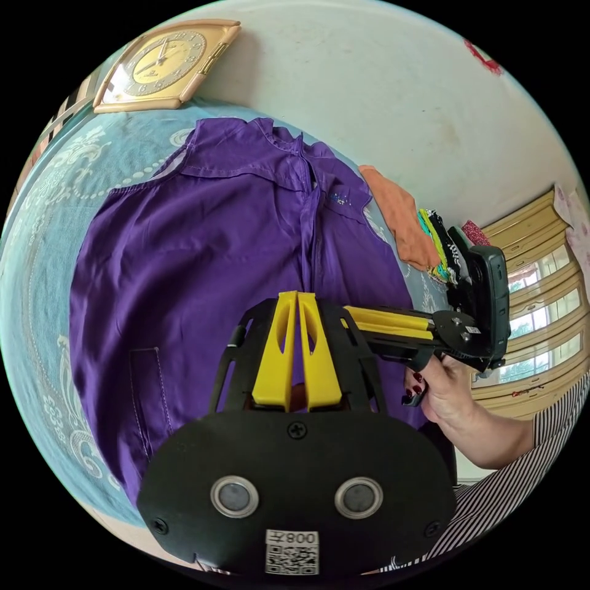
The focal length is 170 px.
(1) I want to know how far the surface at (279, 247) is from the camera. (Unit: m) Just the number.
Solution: 0.250
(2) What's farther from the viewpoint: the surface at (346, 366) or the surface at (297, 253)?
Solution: surface at (297, 253)
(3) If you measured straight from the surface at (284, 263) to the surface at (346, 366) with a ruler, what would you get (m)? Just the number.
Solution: 0.203
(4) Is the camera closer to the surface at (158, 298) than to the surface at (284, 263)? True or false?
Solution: True.
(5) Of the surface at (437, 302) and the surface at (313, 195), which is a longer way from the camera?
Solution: surface at (437, 302)
